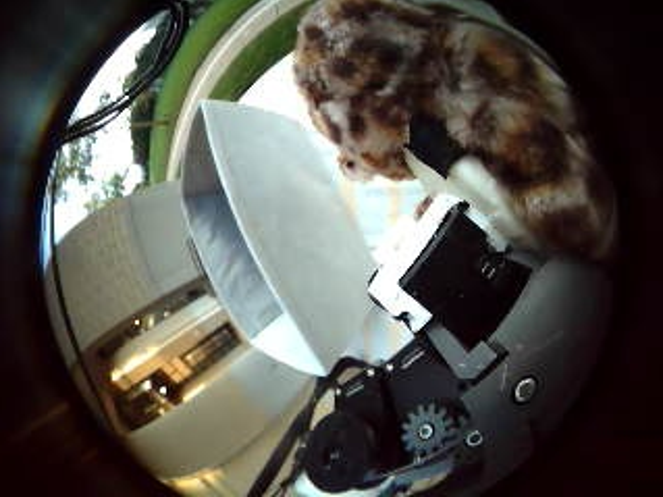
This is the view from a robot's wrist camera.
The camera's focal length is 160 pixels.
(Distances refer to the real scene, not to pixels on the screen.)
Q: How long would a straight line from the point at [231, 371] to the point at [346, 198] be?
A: approximately 493.8 cm
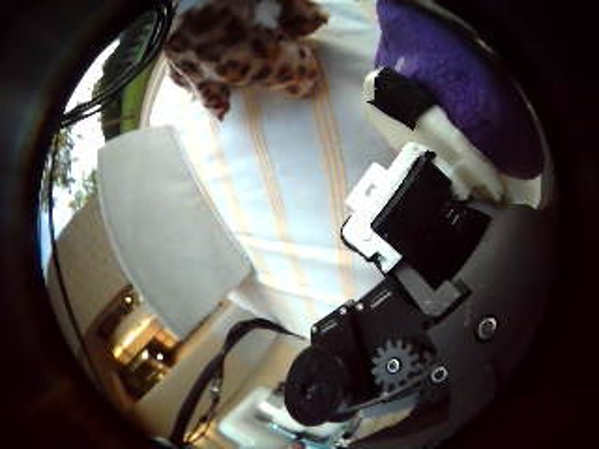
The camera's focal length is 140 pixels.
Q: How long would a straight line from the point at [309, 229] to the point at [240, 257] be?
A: approximately 13.8 cm
